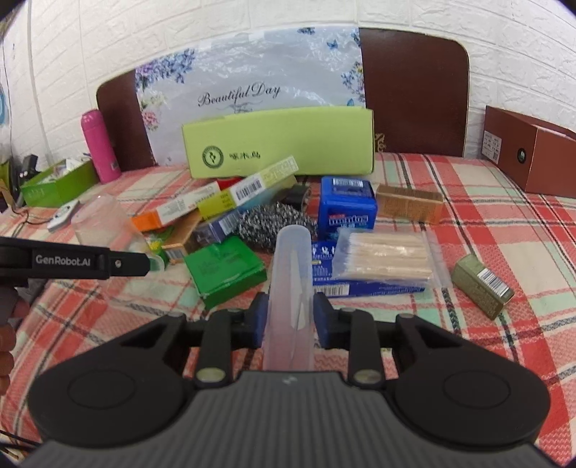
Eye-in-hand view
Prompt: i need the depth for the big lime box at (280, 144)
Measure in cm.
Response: about 34.9 centimetres

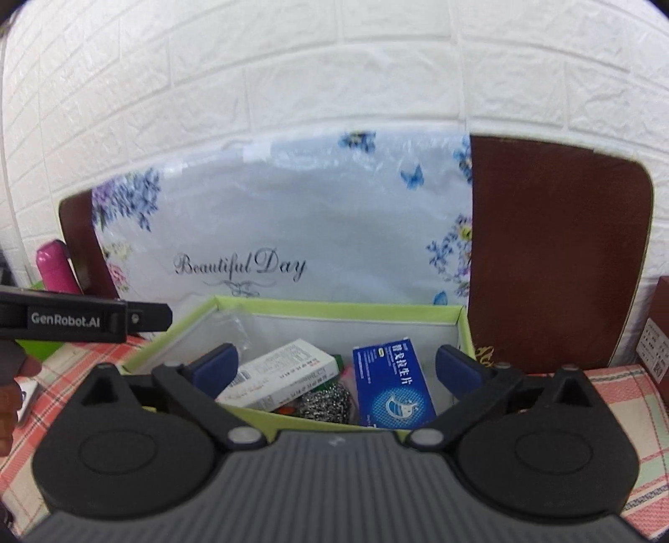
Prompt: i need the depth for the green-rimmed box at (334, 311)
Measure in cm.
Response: about 31.0 centimetres

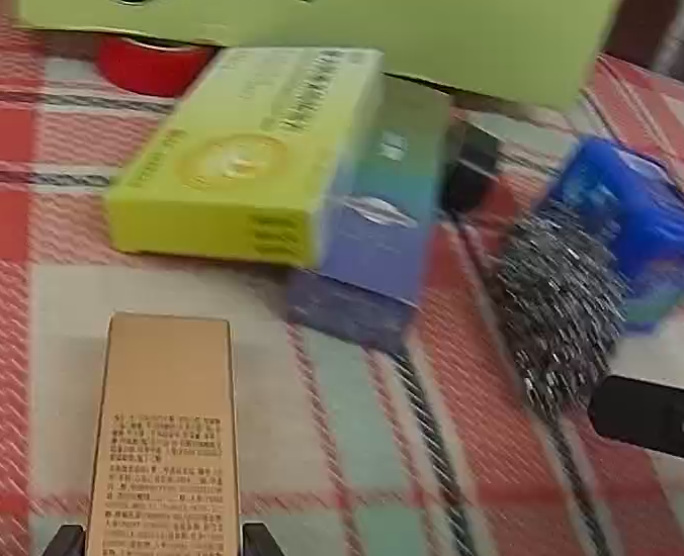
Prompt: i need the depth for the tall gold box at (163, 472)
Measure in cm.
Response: about 14.3 centimetres

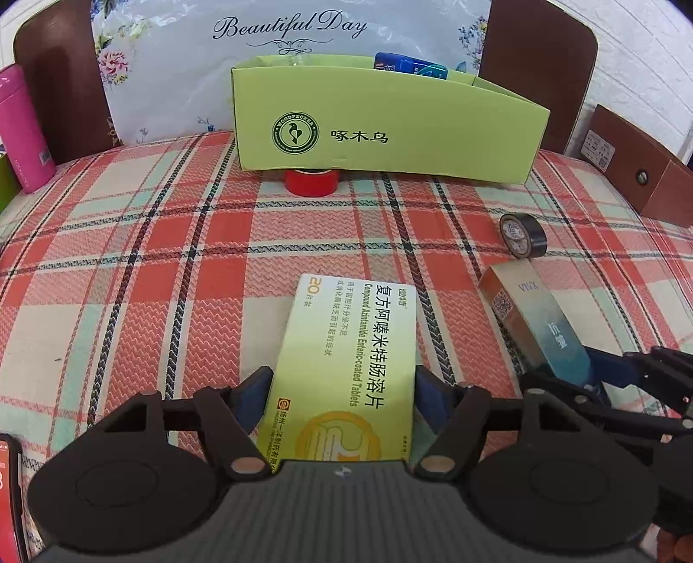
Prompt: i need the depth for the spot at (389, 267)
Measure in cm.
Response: about 21.3 centimetres

